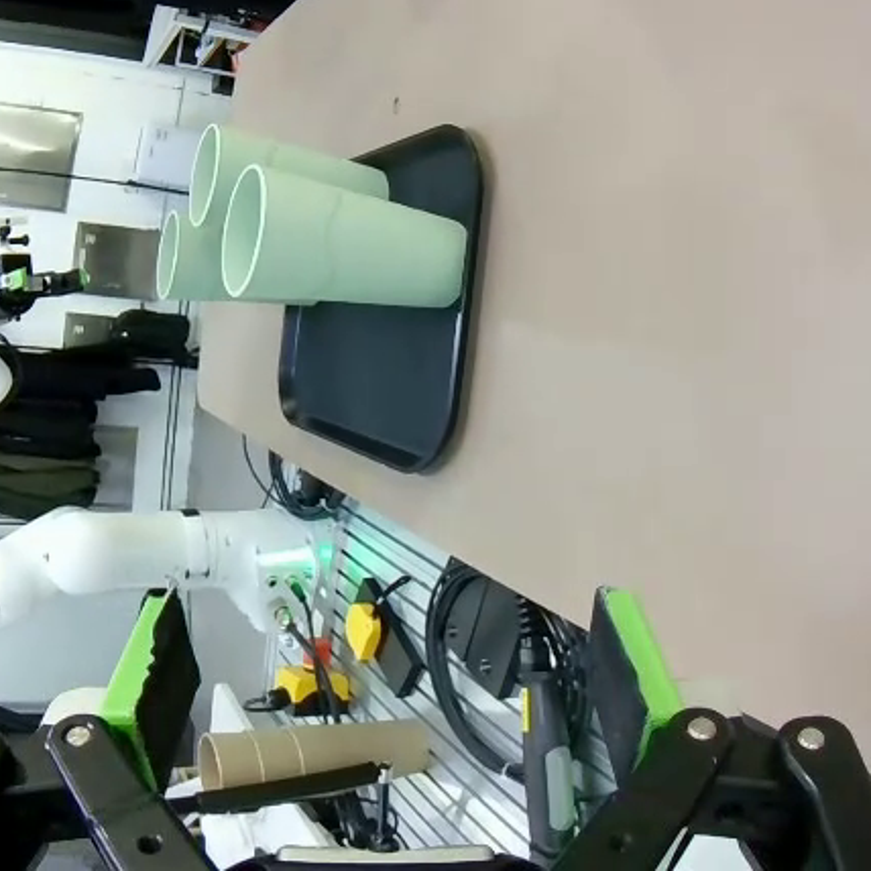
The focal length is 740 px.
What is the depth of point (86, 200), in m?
3.95
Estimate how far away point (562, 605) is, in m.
0.41
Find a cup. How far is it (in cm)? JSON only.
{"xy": [308, 241], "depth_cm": 44.2}
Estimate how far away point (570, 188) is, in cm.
42.4
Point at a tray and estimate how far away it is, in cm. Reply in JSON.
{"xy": [371, 373], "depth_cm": 63.3}
